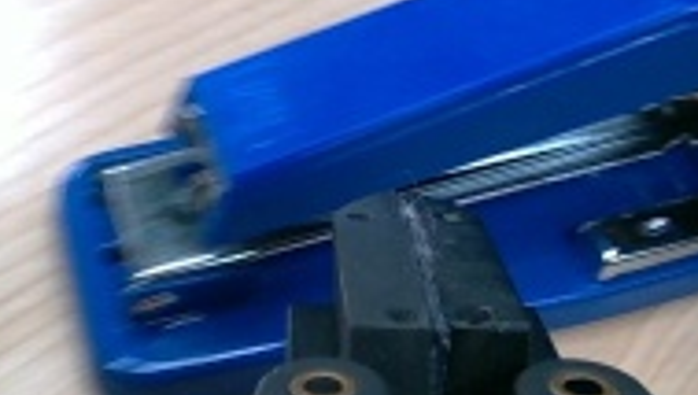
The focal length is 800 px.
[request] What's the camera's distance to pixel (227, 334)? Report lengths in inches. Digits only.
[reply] 4.8
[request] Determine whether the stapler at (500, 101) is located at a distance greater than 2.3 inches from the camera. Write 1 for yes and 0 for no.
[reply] 1
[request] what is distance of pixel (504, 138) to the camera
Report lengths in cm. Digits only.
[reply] 12.2
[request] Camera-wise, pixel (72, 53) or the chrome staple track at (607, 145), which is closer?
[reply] chrome staple track at (607, 145)
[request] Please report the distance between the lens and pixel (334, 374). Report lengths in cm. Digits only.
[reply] 5.4
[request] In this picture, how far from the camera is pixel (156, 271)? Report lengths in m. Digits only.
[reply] 0.119
